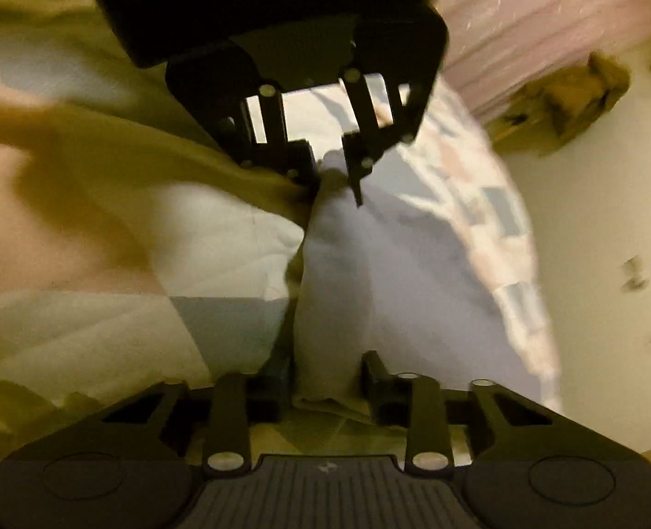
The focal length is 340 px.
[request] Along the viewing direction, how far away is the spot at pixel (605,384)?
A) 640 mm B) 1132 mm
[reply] B
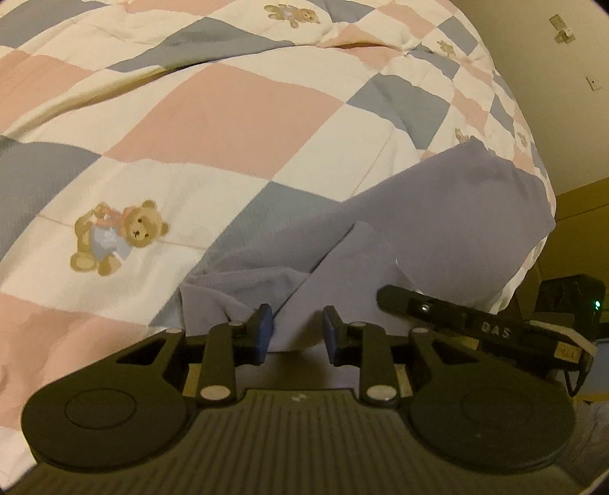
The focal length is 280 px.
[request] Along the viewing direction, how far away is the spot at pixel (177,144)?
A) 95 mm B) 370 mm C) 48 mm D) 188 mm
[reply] D
